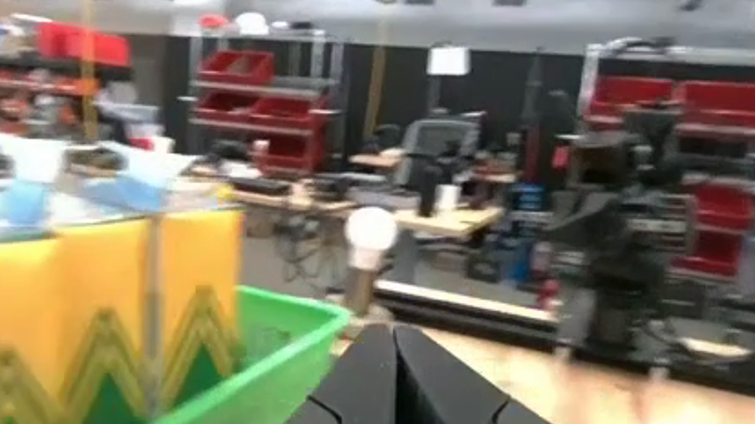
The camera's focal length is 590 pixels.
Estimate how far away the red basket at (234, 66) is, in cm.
547.6
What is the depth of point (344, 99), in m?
5.08
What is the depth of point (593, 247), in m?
0.56
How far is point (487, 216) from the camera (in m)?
2.24
